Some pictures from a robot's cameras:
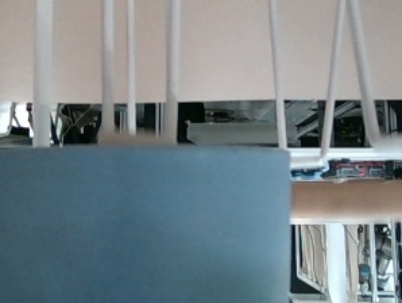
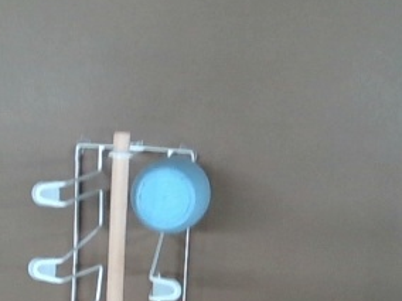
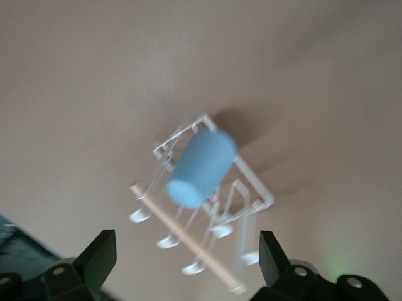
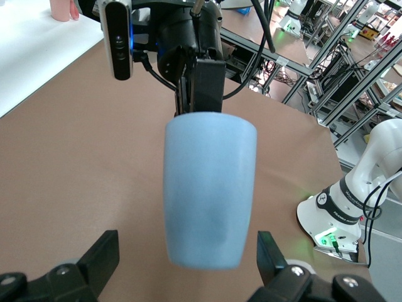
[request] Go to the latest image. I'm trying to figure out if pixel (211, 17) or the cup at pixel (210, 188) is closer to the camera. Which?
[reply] The cup at pixel (210, 188) is nearer.
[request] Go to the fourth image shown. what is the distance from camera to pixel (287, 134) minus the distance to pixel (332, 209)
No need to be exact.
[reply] by 0.41 m
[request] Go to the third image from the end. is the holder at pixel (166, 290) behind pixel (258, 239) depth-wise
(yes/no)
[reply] No.
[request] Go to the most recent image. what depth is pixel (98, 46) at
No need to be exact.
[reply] The camera is 1.03 m from pixel (98, 46).
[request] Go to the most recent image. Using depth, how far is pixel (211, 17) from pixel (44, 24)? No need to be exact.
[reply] roughly 1.03 m
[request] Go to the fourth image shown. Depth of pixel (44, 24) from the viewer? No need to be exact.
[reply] About 0.99 m from the camera.
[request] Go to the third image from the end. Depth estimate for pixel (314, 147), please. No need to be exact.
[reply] Its depth is about 0.63 m.
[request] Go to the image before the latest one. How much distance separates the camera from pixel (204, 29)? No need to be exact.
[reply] About 0.36 m from the camera.
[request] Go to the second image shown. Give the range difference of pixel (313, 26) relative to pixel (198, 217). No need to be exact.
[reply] 0.15 m more distance.
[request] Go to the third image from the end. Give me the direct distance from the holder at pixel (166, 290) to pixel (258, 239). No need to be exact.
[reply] ~0.19 m
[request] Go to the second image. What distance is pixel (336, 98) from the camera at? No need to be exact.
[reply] 0.63 m, roughly.
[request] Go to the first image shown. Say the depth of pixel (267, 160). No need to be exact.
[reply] Approximately 0.11 m.
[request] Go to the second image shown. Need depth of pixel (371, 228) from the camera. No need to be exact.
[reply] It's about 0.63 m away.
